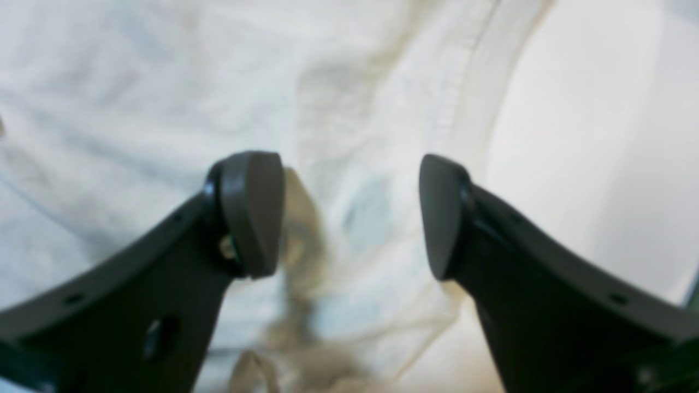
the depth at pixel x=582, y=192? 14.9 cm
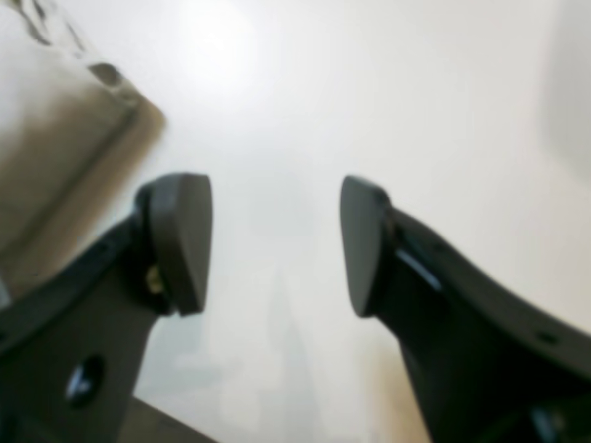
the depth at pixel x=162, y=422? 23.5 cm
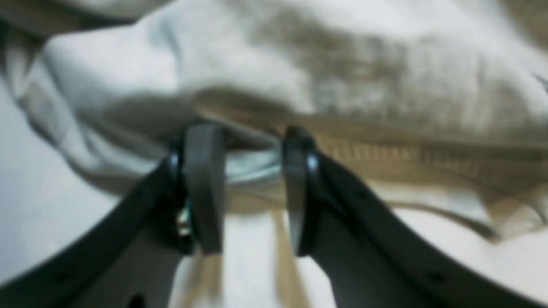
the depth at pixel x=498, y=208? 14.5 cm
